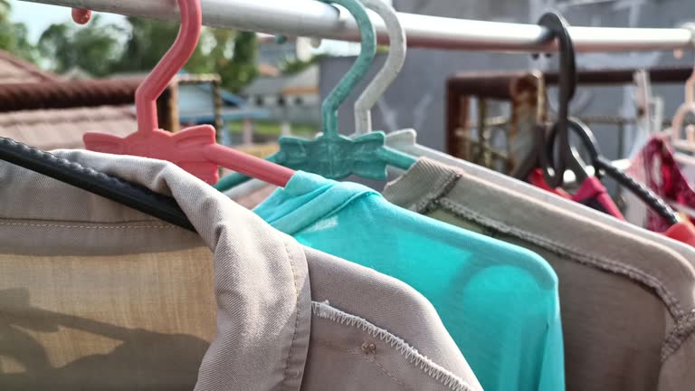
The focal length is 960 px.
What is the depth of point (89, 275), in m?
0.484
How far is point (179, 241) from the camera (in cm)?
47.6
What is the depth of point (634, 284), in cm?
50.9
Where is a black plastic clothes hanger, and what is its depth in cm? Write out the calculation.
Pixel: (563, 115)
Endpoints: (550, 185), (561, 15)
Apparent size = √((561 − 550)² + (185 − 15)²) = 170 px
True size ≈ 12.0 cm
Depth = focal length × true size / apparent size = 960 × 12.0 / 170 = 67.8 cm
